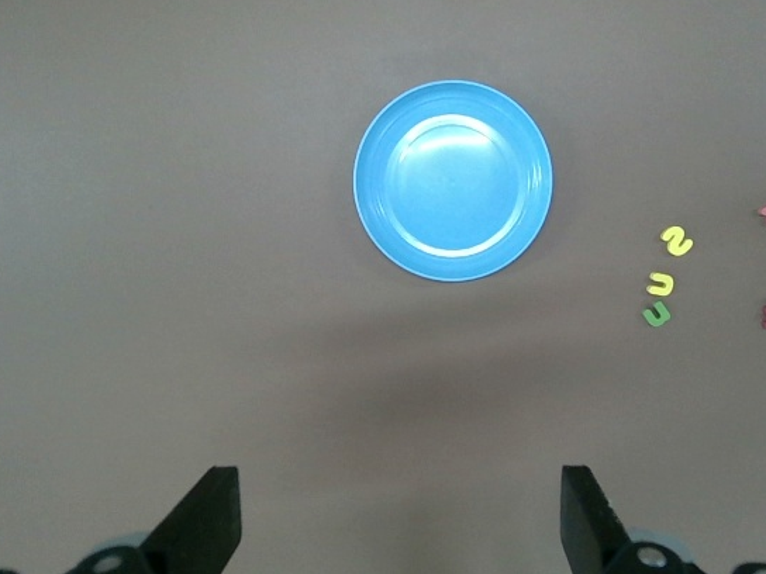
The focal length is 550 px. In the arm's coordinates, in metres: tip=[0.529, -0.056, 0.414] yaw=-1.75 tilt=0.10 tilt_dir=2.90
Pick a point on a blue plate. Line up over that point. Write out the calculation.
Blue plate: pixel (452, 166)
Going straight down, the gripper lands at: (429, 259)
Error right in the picture ≈ 0.026 m
Error up in the picture ≈ 0.094 m
Picture right, in the arm's axes = (cos(yaw), sin(yaw)) = (cos(-1.75), sin(-1.75)) = (-0.178, -0.984)
Picture up, in the arm's axes = (-sin(yaw), cos(yaw)) = (0.984, -0.178)
Move = error right × picture right + error up × picture up = 0.026 × (-0.178, -0.984) + 0.094 × (0.984, -0.178) = (0.088, -0.042) m
New position = tip + move = (0.529, -0.056) + (0.088, -0.042) = (0.617, -0.098) m
Distance to move = √(0.088² + (-0.042)²) = 0.098 m
Lined up to begin with (within 0.02 m)? 0.098 ≥ 0.02, so no
